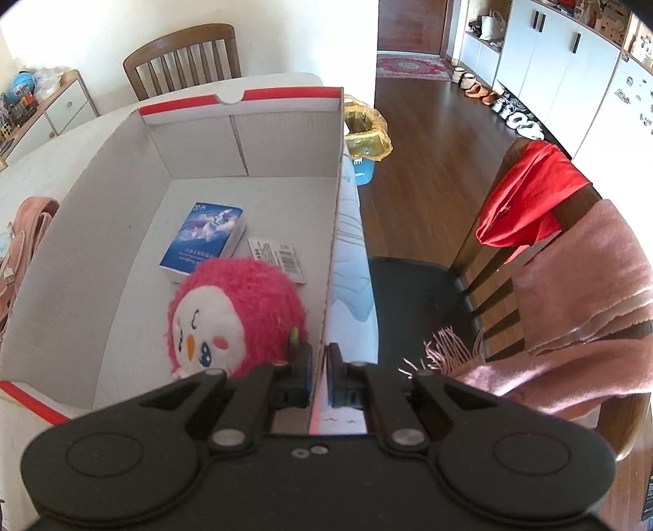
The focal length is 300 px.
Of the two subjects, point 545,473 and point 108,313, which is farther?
point 108,313

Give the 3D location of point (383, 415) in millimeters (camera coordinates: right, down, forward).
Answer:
(14, 31, 65)

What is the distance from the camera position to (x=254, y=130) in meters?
0.26

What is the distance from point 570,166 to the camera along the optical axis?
0.945 feet

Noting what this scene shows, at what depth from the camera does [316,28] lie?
0.89m

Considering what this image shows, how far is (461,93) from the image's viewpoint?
6.207 feet

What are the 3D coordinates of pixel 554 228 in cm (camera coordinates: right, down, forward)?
(34.9, -7.7, 35.4)

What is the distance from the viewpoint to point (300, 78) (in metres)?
0.45

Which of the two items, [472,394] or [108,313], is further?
[108,313]

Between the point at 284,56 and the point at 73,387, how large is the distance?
1289 millimetres

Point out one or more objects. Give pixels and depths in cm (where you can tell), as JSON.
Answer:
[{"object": "yellow bag", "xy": [365, 135], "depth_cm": 109.6}, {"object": "blue booklet", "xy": [203, 239], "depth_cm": 24.6}, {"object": "white barcode tag", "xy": [277, 257]}]

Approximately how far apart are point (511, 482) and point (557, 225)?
1.486ft

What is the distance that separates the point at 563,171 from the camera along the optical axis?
29.4 cm

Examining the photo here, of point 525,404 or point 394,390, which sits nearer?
point 394,390

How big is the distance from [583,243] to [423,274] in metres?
0.38

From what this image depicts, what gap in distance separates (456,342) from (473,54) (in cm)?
269.8

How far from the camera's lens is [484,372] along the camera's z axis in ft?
1.50

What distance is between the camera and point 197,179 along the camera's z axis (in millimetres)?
323
